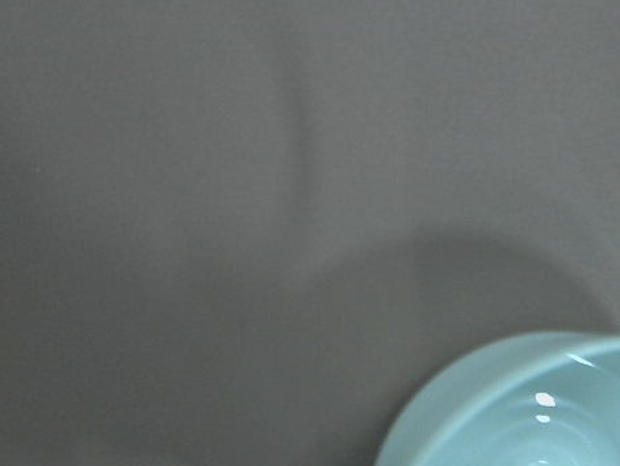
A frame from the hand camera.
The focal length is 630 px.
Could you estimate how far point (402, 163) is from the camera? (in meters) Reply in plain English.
The z-distance from the camera to point (402, 163) is 0.172 m.
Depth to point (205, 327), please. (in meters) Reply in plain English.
From the lens, point (205, 327) is about 0.172 m away.
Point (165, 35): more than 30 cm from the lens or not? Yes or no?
No
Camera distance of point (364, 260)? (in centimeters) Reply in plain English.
The camera is separated from point (364, 260) by 17.5 cm.
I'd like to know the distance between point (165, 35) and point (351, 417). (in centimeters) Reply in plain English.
A straight line from point (165, 35) to point (351, 417) would be 11.8 cm long.
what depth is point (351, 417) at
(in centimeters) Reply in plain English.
From the viewpoint of this photo, point (351, 417) is 18.3 cm away.
